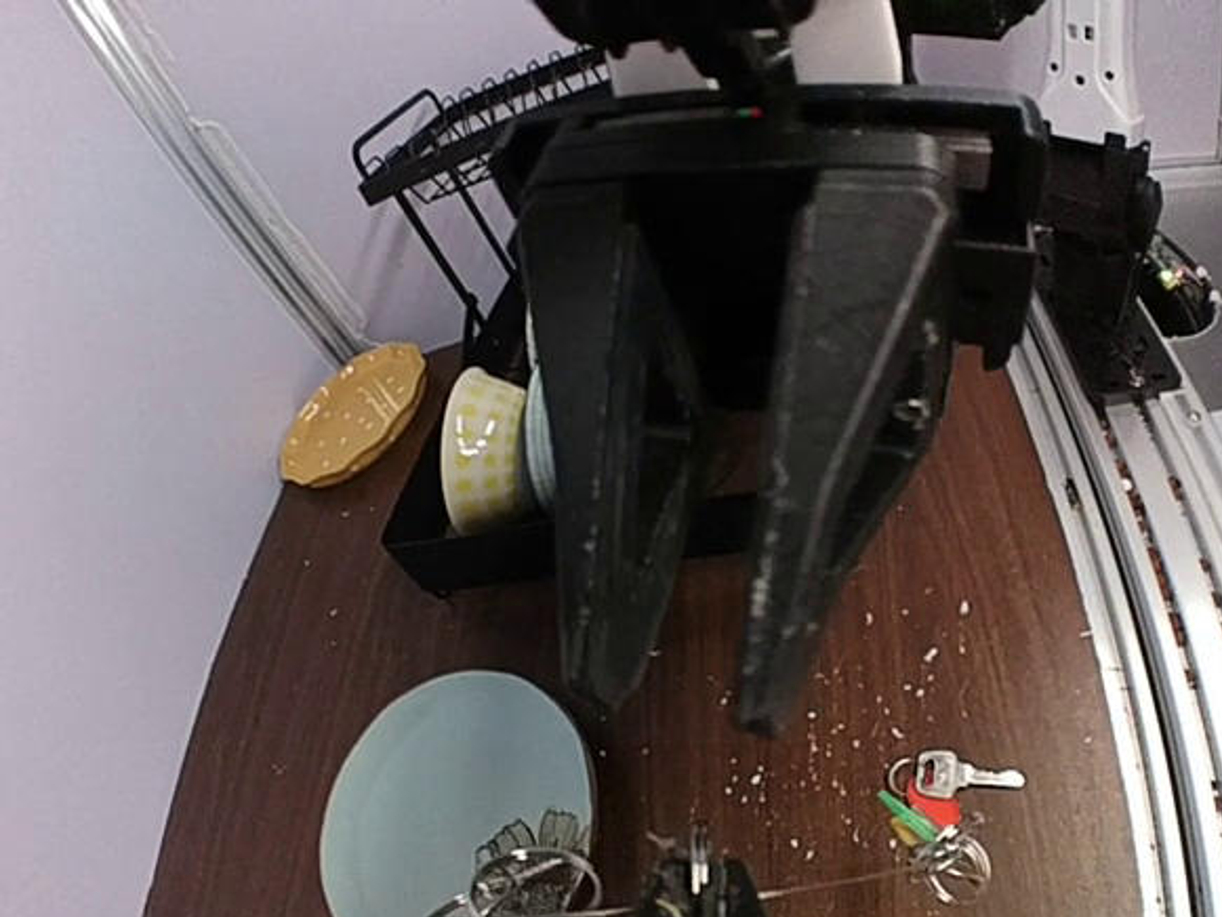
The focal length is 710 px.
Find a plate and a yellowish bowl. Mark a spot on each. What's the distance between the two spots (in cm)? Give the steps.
Plate: pixel (470, 768), depth ≈ 39.4 cm
Yellowish bowl: pixel (484, 478), depth ≈ 42.2 cm
Offset in the image plane ≈ 17.5 cm
Depth offset = 42.2 - 39.4 = 2.8 cm
Total distance = √(offset in the image plane² + depth offset²) = √(17.5² + 2.8²) = 17.7 cm
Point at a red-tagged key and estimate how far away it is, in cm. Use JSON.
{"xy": [947, 810], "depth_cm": 30.5}
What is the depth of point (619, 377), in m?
0.099
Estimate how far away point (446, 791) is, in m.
0.389
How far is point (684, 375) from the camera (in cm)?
13.1
